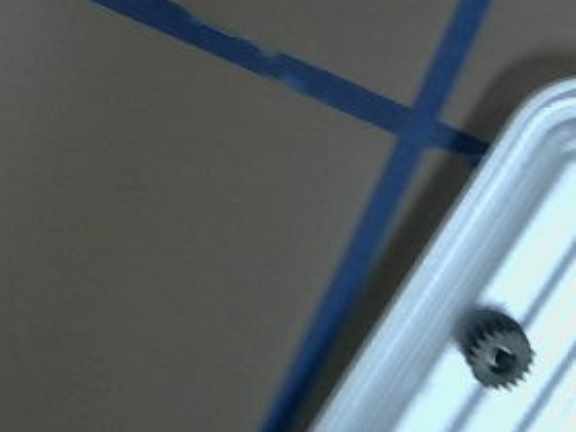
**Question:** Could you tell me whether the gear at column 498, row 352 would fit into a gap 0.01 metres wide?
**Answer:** No.

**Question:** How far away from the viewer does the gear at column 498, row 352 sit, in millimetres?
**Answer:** 318 millimetres from the camera.

